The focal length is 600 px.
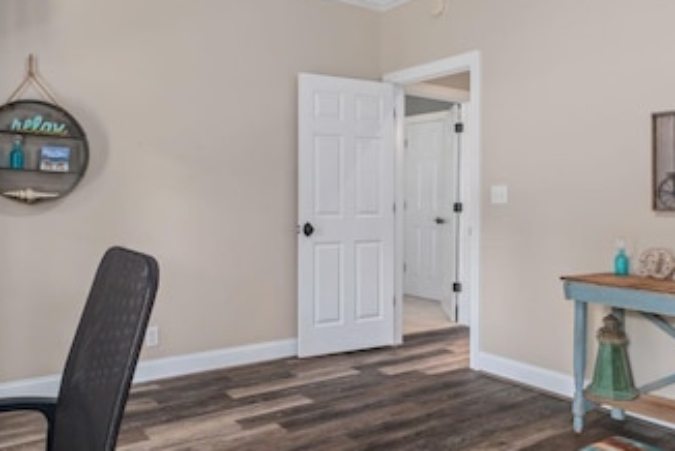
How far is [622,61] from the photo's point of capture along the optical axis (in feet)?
10.8

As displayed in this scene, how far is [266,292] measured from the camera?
439cm

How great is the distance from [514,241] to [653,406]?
4.18 feet

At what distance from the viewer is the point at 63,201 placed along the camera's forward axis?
11.7 ft

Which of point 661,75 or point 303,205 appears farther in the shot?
point 303,205

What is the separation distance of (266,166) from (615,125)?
2329 mm

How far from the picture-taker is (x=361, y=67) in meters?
4.85

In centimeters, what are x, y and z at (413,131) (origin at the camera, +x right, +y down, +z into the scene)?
(90, -113, 707)

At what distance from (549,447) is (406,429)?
2.30 feet

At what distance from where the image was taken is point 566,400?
359 centimetres

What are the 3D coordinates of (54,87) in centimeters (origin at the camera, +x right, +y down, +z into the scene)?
(-167, -82, 351)

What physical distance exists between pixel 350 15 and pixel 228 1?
3.56ft

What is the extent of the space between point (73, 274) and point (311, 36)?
7.96ft

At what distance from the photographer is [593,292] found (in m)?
3.05

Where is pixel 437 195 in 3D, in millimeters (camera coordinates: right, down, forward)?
(1131, -352, 6757)

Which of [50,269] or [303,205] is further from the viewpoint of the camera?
[303,205]

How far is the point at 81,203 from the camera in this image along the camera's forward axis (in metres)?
3.62

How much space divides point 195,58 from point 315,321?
2076 millimetres

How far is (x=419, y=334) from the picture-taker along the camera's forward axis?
5.36 metres

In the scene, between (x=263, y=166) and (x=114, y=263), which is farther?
(x=263, y=166)

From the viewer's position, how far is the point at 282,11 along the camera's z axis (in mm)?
4396

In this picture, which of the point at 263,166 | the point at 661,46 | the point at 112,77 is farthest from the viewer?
the point at 263,166

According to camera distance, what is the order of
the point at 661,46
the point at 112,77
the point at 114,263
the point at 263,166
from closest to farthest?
the point at 114,263 → the point at 661,46 → the point at 112,77 → the point at 263,166
